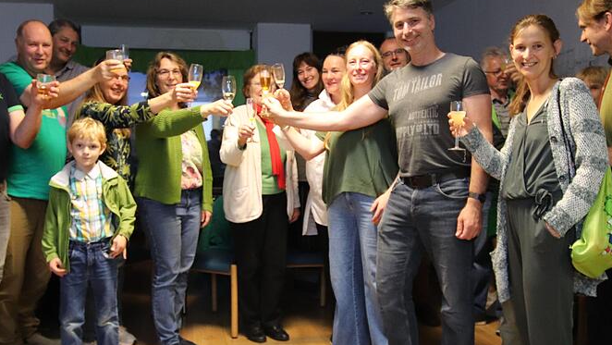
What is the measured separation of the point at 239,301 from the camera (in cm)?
366

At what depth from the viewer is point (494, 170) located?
7.52ft

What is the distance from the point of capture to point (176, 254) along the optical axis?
3173mm

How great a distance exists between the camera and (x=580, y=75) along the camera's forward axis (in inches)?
131

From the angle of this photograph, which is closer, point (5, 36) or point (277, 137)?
point (277, 137)

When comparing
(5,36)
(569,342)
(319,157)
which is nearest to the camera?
(569,342)

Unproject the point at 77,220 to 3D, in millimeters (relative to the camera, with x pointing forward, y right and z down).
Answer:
(2728, -1013, 213)

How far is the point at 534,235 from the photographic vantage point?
2065mm

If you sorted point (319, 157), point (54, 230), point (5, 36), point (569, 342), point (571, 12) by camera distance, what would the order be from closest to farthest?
point (569, 342), point (54, 230), point (319, 157), point (571, 12), point (5, 36)

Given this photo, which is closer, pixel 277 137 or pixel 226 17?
pixel 277 137

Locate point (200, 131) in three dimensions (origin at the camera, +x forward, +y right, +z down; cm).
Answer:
(345, -59, -23)

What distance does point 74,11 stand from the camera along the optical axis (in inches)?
319

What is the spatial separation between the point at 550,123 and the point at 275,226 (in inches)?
74.1

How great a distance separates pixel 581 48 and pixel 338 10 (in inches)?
146

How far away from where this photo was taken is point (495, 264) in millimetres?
2304

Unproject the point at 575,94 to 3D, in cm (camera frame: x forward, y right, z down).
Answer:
(202, 87, -25)

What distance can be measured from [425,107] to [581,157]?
0.67 m

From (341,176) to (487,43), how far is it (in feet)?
13.8

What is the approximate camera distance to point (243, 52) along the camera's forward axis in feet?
30.4

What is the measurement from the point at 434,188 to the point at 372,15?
6.18m

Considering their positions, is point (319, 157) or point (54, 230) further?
point (319, 157)

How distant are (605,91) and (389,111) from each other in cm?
83

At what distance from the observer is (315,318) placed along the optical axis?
13.3ft
